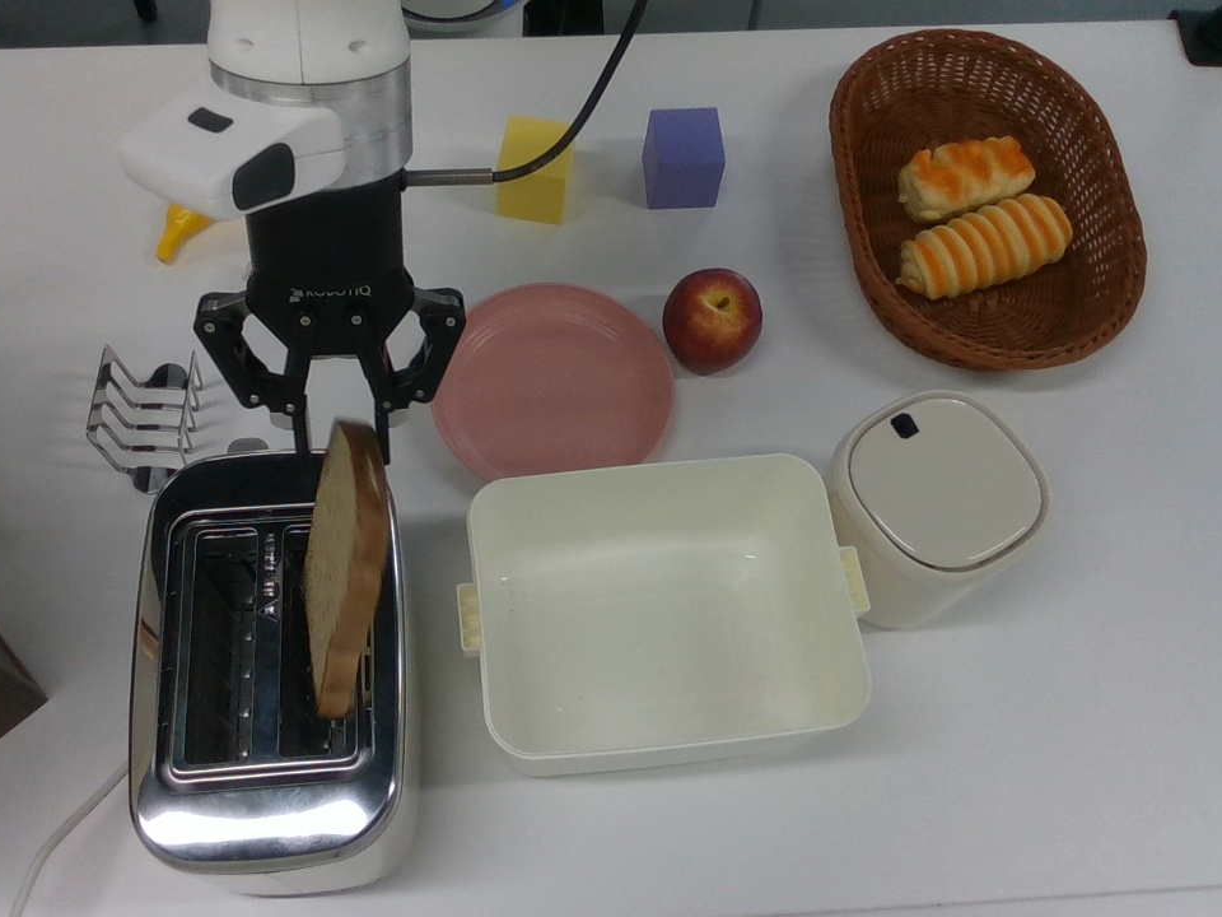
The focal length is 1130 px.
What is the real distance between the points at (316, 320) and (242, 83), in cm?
12.9
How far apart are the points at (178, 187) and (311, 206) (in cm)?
6.6
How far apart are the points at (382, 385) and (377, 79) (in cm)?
17.3
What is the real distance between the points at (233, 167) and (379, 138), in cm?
7.1
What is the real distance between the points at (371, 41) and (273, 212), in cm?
9.0
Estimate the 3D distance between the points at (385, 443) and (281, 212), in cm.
15.8
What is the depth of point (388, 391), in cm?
60.4
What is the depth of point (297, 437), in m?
0.62
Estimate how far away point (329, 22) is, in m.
0.46
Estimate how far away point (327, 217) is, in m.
0.51
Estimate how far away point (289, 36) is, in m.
0.46
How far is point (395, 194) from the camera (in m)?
0.53
